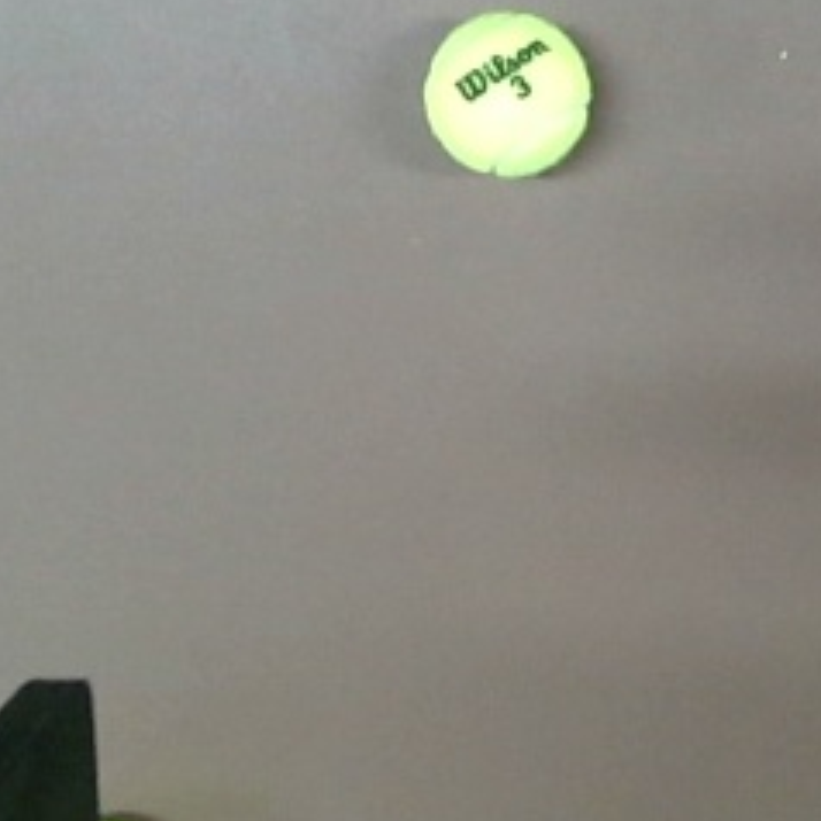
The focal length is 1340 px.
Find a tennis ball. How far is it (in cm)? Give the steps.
Position in the image: (508, 77)
Endpoints: (428, 74), (589, 114)
Apparent size = √((589 - 428)² + (114 - 74)²) = 166 px
Actual size ≈ 6.7 cm
Depth = focal length · actual size / apparent size = 1340 · 6.7 / 166 = 54.1 cm
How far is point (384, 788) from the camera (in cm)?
64.3
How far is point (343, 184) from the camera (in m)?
0.600
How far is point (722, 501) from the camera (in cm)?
62.3
